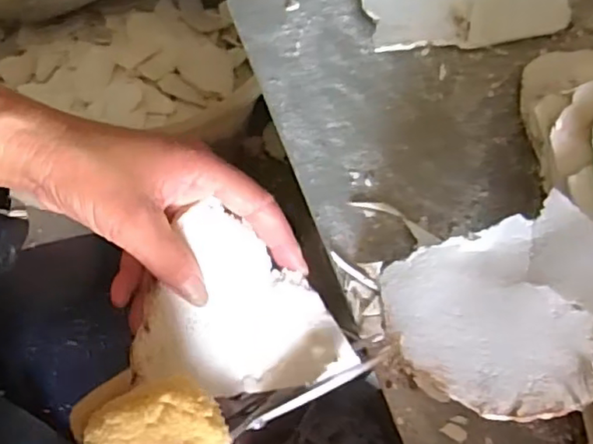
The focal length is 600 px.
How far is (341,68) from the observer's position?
1.637ft

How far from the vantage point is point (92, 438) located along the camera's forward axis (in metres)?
0.232

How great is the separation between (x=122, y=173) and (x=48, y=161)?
34 millimetres

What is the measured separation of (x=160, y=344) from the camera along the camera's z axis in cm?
30.4

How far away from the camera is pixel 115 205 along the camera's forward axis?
0.872 ft

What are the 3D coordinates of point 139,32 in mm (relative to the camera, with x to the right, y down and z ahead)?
(-243, -291, 924)

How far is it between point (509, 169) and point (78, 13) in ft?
2.352

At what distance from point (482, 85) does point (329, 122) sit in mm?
118

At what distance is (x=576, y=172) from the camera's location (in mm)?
395

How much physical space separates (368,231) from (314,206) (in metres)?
0.042

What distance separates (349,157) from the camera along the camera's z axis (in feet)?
1.527

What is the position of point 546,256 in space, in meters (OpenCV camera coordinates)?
(0.135, 0.020, 0.368)

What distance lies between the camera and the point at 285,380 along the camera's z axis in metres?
0.304

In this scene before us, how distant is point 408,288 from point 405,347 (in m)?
0.038

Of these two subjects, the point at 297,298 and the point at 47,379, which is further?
the point at 47,379

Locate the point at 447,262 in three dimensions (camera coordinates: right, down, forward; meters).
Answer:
(0.091, 0.026, 0.398)

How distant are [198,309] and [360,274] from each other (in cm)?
15.0

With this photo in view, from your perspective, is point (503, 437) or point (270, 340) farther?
point (503, 437)

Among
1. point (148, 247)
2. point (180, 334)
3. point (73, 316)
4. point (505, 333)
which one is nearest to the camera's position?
point (148, 247)

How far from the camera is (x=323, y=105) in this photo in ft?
1.583

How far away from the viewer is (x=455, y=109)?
0.491m

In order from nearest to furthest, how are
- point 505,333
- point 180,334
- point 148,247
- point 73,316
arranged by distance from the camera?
point 148,247 < point 180,334 < point 505,333 < point 73,316

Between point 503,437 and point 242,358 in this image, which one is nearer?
point 242,358
